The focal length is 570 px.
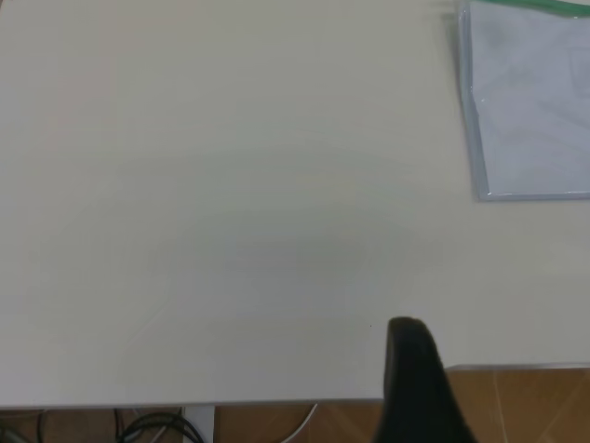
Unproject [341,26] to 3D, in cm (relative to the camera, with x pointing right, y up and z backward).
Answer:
(4.6, 19.6, -57.6)

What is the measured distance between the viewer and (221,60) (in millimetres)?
557

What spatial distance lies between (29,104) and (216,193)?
0.197m

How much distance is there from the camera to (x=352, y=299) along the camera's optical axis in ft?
1.497

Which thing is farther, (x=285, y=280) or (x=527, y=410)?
(x=527, y=410)

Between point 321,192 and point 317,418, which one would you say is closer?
point 321,192

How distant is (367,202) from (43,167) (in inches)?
11.15

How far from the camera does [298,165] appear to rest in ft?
1.670

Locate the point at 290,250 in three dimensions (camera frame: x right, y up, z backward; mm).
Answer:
(-3, -25, -474)

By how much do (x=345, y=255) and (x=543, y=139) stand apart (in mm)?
218

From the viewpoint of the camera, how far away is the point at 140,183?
49.8cm

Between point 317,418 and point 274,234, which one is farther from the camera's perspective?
point 317,418

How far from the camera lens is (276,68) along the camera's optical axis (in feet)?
1.818

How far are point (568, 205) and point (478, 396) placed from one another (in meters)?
0.869

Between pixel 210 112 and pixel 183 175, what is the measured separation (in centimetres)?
7.0

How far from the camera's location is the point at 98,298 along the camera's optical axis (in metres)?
0.455

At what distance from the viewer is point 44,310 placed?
450mm

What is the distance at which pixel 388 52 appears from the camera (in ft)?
1.848

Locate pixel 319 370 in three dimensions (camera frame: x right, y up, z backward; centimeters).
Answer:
(1.9, -11.4, -43.3)

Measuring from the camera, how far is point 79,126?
20.57 inches

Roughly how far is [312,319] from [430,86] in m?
0.257
